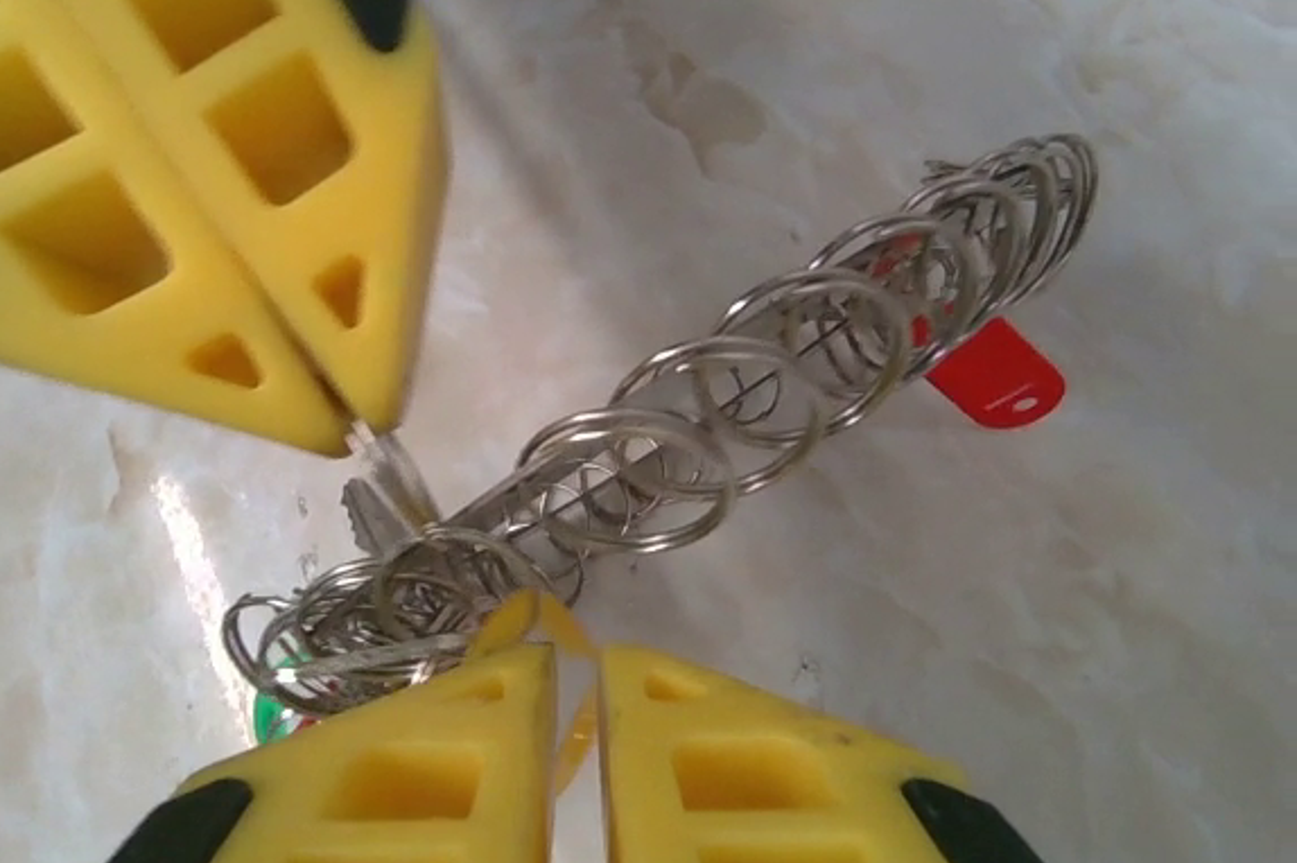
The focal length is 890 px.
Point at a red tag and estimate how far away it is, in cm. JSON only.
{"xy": [993, 376], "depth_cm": 20.8}
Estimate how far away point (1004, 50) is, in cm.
25.7
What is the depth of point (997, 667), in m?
0.196
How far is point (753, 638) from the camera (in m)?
0.205
